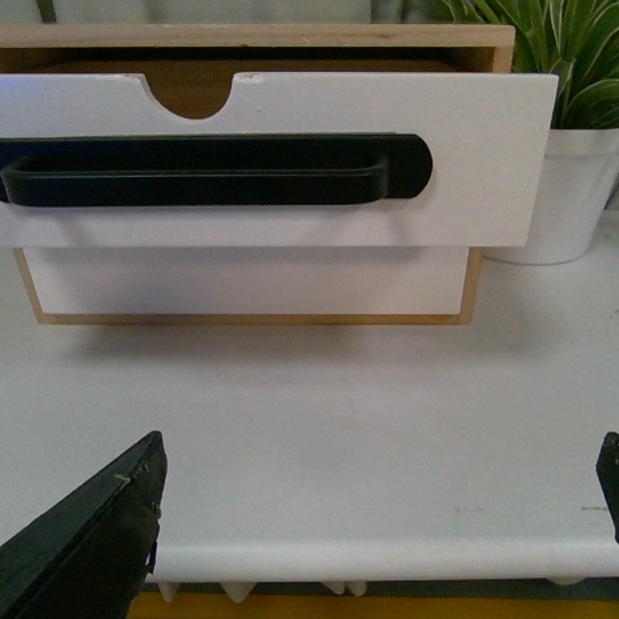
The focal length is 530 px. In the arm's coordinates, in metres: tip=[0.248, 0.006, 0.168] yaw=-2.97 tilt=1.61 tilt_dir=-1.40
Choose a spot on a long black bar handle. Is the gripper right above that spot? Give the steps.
Long black bar handle: at (200, 171)
Going straight down, the gripper lands: below the image
Gap right in the image ≈ -0.064 m
Gap up in the image ≈ 0.154 m
Image right, in the arm's axes = (cos(yaw), sin(yaw)) = (cos(-2.97), sin(-2.97)) = (-0.985, -0.171)
Image up, in the arm's axes = (-sin(yaw), cos(yaw)) = (0.171, -0.985)
Move = gap right · image right + gap up · image up = -0.064 · (-0.985, -0.171) + 0.154 · (0.171, -0.985) = (0.089, -0.141) m
Goal = tip + move = (0.248, 0.006) + (0.089, -0.141) = (0.337, -0.135) m
Distance to move = √(0.089² + (-0.141)²) = 0.167 m
Lined up (within 0.02 m)? 0.167 ≥ 0.02, so no
